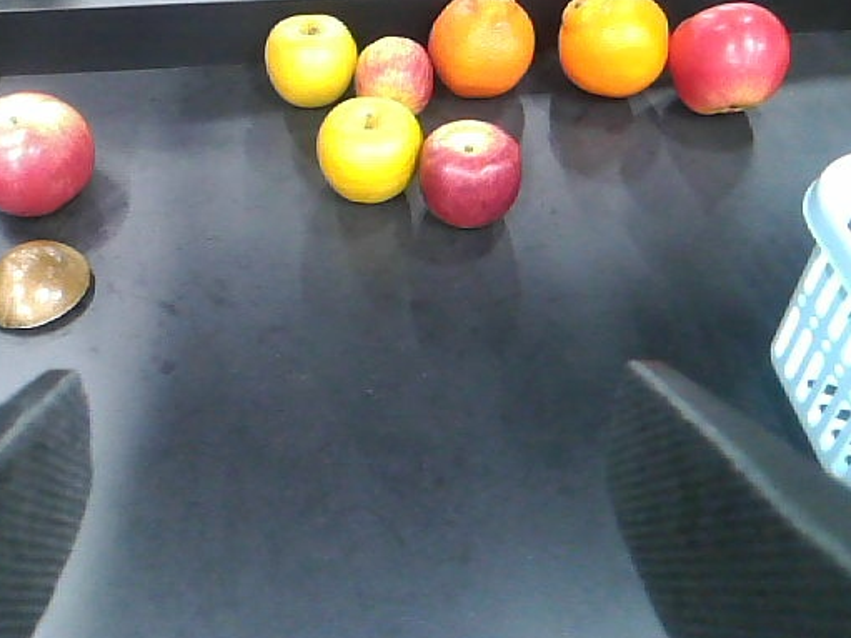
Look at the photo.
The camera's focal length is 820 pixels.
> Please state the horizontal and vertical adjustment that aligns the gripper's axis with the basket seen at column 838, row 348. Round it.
Right: 26 centimeters, down: 16 centimeters.
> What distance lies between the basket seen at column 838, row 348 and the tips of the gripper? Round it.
41 centimeters.
